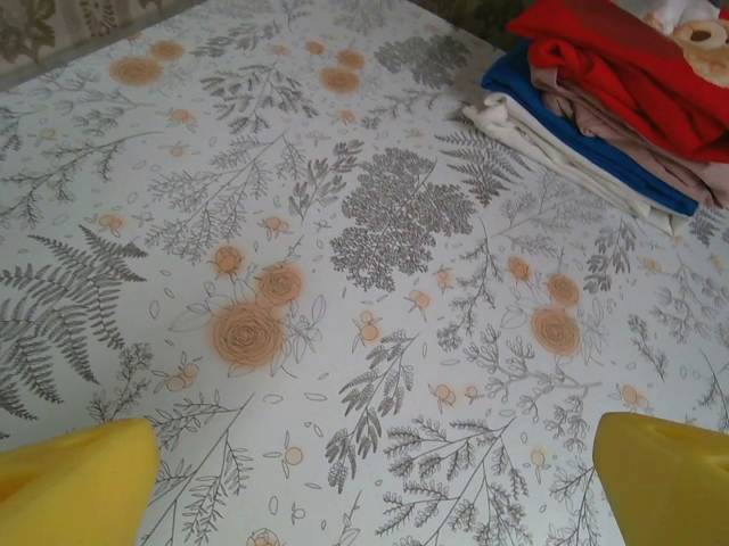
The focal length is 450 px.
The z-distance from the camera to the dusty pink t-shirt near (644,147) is 38.5 centimetres.
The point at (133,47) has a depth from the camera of 39.4 centimetres.
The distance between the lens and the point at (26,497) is 6.2 centimetres.
